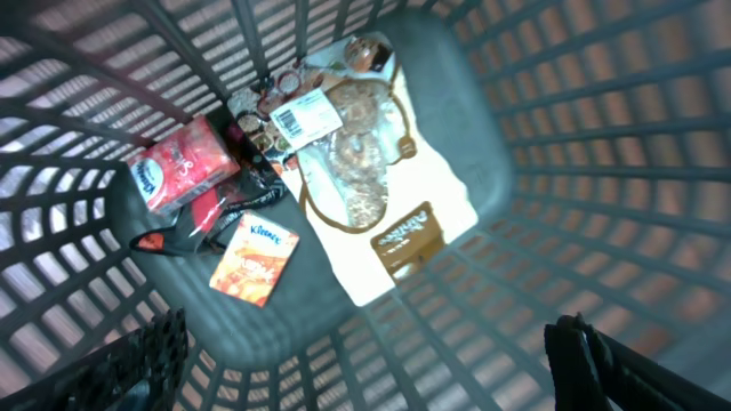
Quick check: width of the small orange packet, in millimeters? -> 50 mm.
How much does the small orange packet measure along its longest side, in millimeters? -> 72 mm.
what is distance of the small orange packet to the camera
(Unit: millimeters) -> 321 mm.
